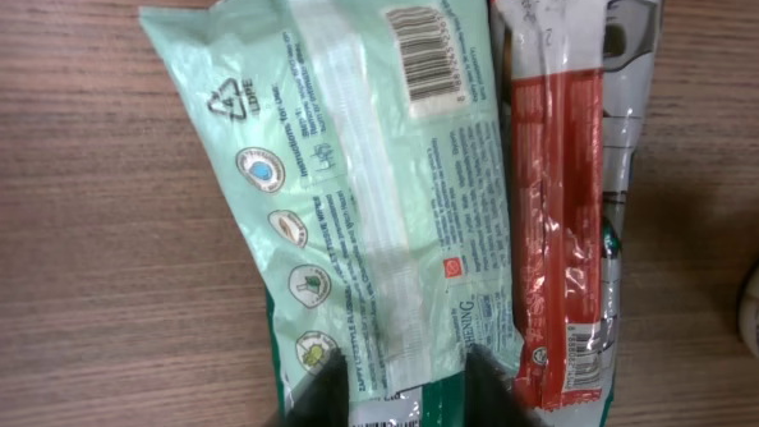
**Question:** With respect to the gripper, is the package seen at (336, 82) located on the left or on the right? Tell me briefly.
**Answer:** Hmm, left.

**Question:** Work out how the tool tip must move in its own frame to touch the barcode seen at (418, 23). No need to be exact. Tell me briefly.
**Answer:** It needs 3 mm to the right, 72 mm up and 44 mm forward.

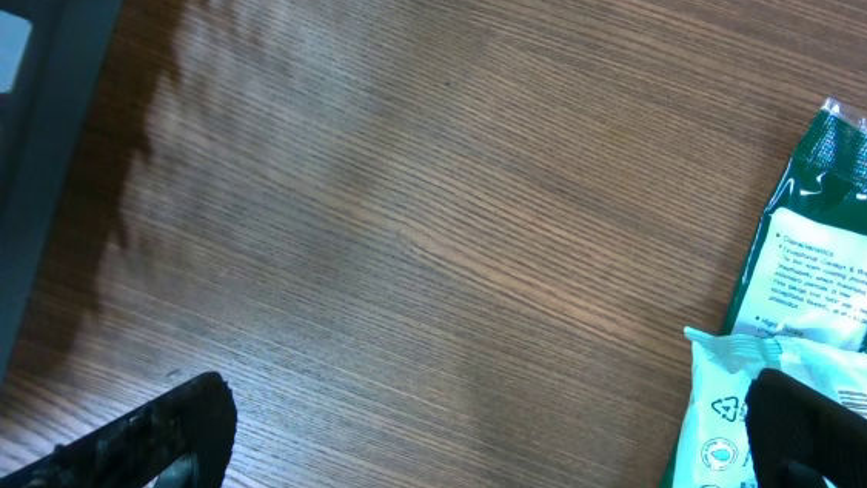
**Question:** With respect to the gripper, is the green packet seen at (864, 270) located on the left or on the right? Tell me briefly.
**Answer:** Hmm, right.

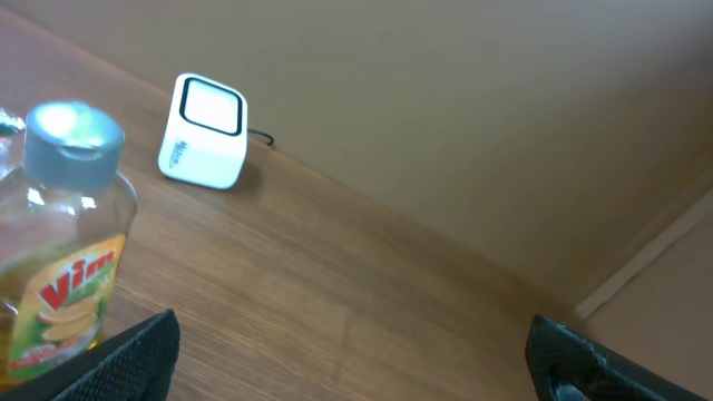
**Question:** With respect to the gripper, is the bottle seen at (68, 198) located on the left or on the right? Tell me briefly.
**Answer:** Hmm, left.

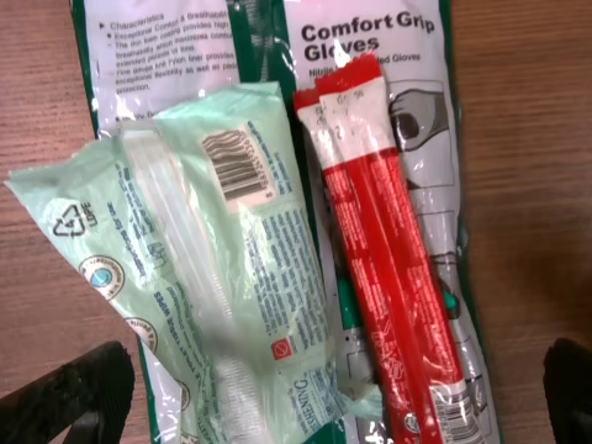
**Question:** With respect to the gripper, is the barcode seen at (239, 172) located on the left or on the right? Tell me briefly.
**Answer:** Hmm, left.

